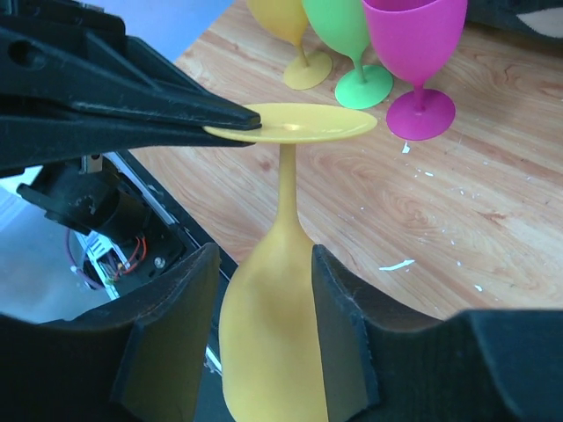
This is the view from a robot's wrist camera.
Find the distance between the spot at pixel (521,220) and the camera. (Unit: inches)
12.3 in

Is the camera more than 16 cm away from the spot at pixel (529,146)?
yes

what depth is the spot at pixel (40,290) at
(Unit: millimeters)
510 mm

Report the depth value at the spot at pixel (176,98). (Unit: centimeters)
12.4 cm

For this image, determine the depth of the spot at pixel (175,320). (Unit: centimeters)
8.8 cm

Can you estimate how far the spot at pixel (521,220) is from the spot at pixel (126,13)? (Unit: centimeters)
67.8 cm

